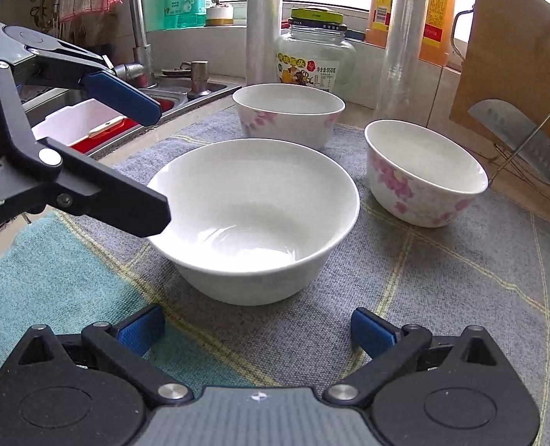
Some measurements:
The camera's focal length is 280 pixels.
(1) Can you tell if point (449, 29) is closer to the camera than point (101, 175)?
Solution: nope
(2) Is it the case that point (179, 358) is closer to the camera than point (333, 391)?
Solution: nope
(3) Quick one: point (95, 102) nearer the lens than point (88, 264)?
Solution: nope
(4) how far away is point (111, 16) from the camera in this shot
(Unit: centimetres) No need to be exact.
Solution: Approximately 54 cm.
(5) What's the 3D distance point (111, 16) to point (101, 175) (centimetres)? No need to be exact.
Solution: Roughly 83 cm.
